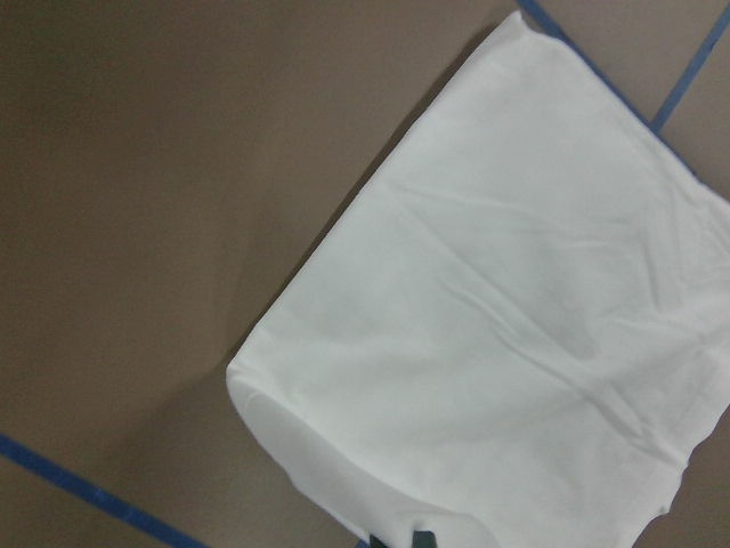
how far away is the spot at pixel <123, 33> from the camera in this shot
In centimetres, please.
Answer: 28.8 cm.
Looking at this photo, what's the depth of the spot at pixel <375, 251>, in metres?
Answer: 0.332 m.
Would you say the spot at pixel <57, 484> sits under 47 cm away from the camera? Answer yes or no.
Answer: Yes.
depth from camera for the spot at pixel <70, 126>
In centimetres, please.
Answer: 28.4 cm.
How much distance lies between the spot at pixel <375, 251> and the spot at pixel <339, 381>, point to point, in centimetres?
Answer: 8.3 cm.
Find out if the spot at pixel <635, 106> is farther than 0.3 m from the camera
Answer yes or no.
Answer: Yes.
